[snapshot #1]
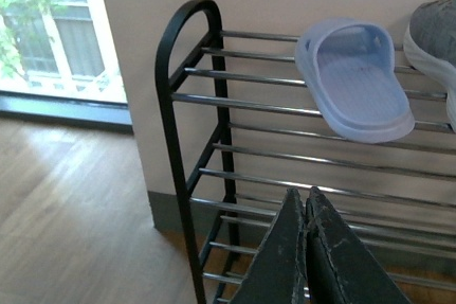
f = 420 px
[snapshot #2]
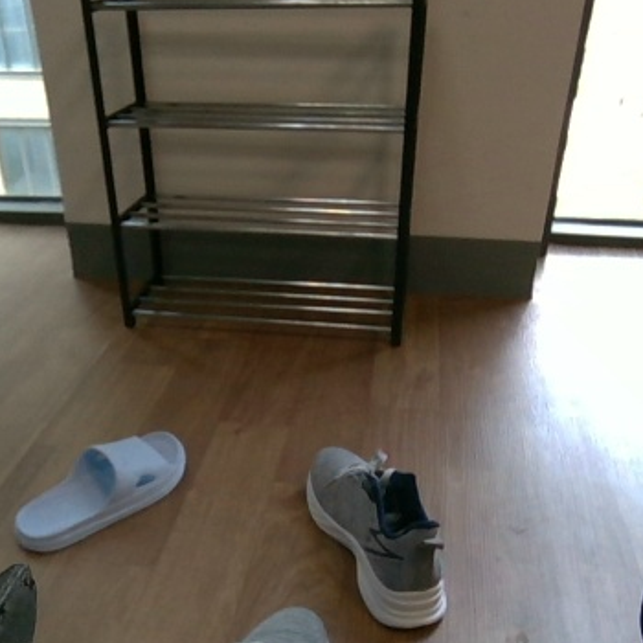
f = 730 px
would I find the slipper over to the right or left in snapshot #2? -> left
